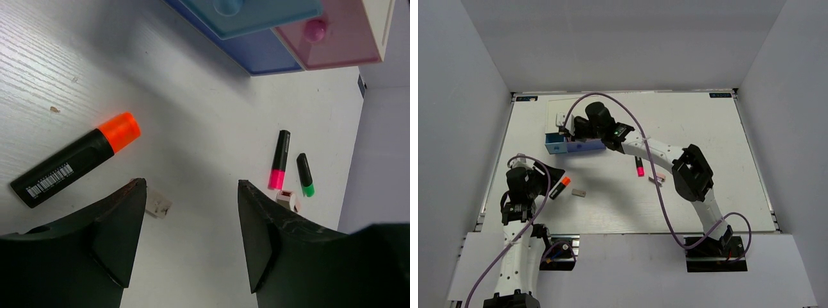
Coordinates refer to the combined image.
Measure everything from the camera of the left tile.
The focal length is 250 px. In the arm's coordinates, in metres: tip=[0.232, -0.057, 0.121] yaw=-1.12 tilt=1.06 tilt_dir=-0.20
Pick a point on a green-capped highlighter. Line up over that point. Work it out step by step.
Green-capped highlighter: pixel (305, 175)
Where the gripper would land: (103, 165)
Error right in the image ~ 0.428 m
Error up in the image ~ -0.065 m
Image right, in the arm's axes = (cos(yaw), sin(yaw)) = (cos(-1.12), sin(-1.12)) = (0.436, -0.900)
Image up, in the arm's axes = (-sin(yaw), cos(yaw)) = (0.900, 0.436)
Move = error right * image right + error up * image up = 0.428 * (0.436, -0.900) + (-0.065) * (0.900, 0.436) = (0.128, -0.414) m
New position = tip + move = (0.232, -0.057) + (0.128, -0.414) = (0.360, -0.471) m
Distance to move = sqrt(0.128**2 + (-0.414)**2) = 0.433 m
Already lined up (within 0.02 m)? 0.433 >= 0.02, so no
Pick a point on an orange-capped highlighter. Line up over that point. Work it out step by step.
Orange-capped highlighter: pixel (77, 161)
Where the gripper would land: (103, 165)
Error right in the image ~ -0.027 m
Error up in the image ~ 0.008 m
Image right, in the arm's axes = (cos(yaw), sin(yaw)) = (cos(-1.12), sin(-1.12)) = (0.436, -0.900)
Image up, in the arm's axes = (-sin(yaw), cos(yaw)) = (0.900, 0.436)
Move = error right * image right + error up * image up = -0.027 * (0.436, -0.900) + 0.008 * (0.900, 0.436) = (-0.005, 0.028) m
New position = tip + move = (0.232, -0.057) + (-0.005, 0.028) = (0.227, -0.029) m
Distance to move = sqrt((-0.005)**2 + 0.028**2) = 0.028 m
Already lined up (within 0.02 m)? 0.028 >= 0.02, so no
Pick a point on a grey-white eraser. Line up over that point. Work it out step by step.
Grey-white eraser: pixel (157, 204)
Where the gripper would land: (103, 165)
Error right in the image ~ 0.052 m
Error up in the image ~ -0.045 m
Image right, in the arm's axes = (cos(yaw), sin(yaw)) = (cos(-1.12), sin(-1.12)) = (0.436, -0.900)
Image up, in the arm's axes = (-sin(yaw), cos(yaw)) = (0.900, 0.436)
Move = error right * image right + error up * image up = 0.052 * (0.436, -0.900) + (-0.045) * (0.900, 0.436) = (-0.018, -0.066) m
New position = tip + move = (0.232, -0.057) + (-0.018, -0.066) = (0.214, -0.123) m
Distance to move = sqrt((-0.018)**2 + (-0.066)**2) = 0.068 m
Already lined up (within 0.02 m)? 0.068 >= 0.02, so no
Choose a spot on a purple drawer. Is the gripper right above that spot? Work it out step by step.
Purple drawer: pixel (256, 54)
Where the gripper would land: (103, 165)
Error right in the image ~ 0.178 m
Error up in the image ~ 0.124 m
Image right, in the arm's axes = (cos(yaw), sin(yaw)) = (cos(-1.12), sin(-1.12)) = (0.436, -0.900)
Image up, in the arm's axes = (-sin(yaw), cos(yaw)) = (0.900, 0.436)
Move = error right * image right + error up * image up = 0.178 * (0.436, -0.900) + 0.124 * (0.900, 0.436) = (0.189, -0.106) m
New position = tip + move = (0.232, -0.057) + (0.189, -0.106) = (0.421, -0.163) m
Distance to move = sqrt(0.189**2 + (-0.106)**2) = 0.217 m
Lined up (within 0.02 m)? 0.217 >= 0.02, so no
